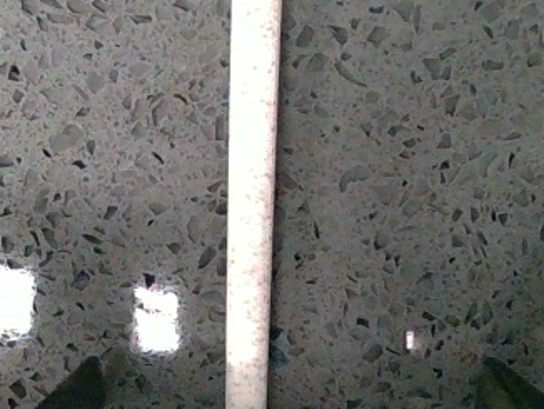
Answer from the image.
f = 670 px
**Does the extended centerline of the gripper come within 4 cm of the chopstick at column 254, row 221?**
yes

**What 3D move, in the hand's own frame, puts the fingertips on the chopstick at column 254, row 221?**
left 0.3 cm, up 2.3 cm, forward 0.7 cm

